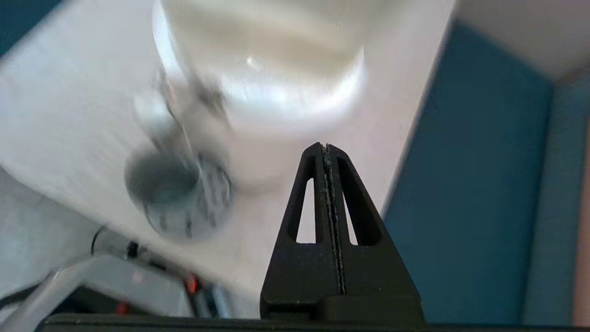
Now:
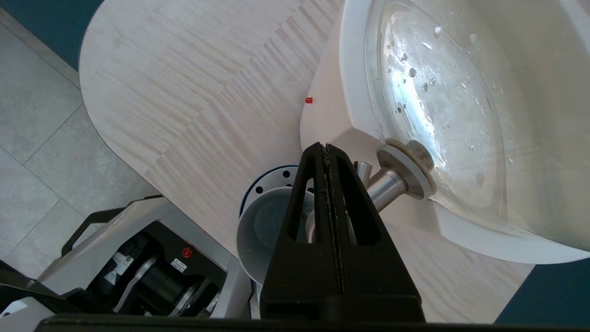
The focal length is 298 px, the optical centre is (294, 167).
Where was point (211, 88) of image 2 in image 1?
[108, 117]
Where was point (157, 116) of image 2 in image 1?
[62, 145]
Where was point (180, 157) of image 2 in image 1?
[87, 173]
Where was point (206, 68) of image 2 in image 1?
[102, 103]
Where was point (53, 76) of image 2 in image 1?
out of view
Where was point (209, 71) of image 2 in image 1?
[104, 105]
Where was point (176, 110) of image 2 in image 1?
[79, 138]
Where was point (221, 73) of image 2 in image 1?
[115, 105]
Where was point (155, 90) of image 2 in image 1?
[57, 126]
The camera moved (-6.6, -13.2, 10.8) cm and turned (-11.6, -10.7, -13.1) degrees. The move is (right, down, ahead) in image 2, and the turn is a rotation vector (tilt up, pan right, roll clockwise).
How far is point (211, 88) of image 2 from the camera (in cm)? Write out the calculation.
Match in image 1: (108, 117)
Lens distortion: small
With the camera's turn undone = (108, 117) rotated by (11.6, 10.7, 13.1) degrees = (190, 25)
Parallax in y = 25 − 88 = -63 px
Pixels from centre = 25 − 167 = -142 px
Depth = (focal length × move down − pixels from centre × move ahead) / parallax = (298 × (-13.2) − (-142) × 10.8) / (-63) = (-3933.6 − (-1533.6)) / (-63) = -2400 / (-63) = 38.1 cm
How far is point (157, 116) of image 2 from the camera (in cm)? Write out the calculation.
Match in image 1: (62, 145)
Lens distortion: small
With the camera's turn undone = (62, 145) rotated by (11.6, 10.7, 13.1) degrees = (148, 46)
Parallax in y = 46 − 116 = -70 px
Pixels from centre = 46 − 167 = -121 px
Depth = (focal length × move down − pixels from centre × move ahead) / parallax = (298 × (-13.2) − (-121) × 10.8) / (-70) = (-3933.6 − (-1306.8)) / (-70) = -2626.8 / (-70) = 37.5 cm
